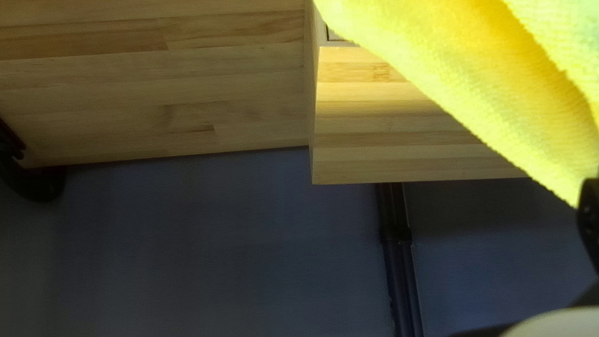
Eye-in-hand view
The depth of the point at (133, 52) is 66 cm.
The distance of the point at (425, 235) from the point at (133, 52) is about 40 cm.
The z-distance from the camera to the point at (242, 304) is 74 cm.
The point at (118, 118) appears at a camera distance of 76 cm.
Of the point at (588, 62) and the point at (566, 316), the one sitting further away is the point at (588, 62).
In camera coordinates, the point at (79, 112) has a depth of 75 cm.
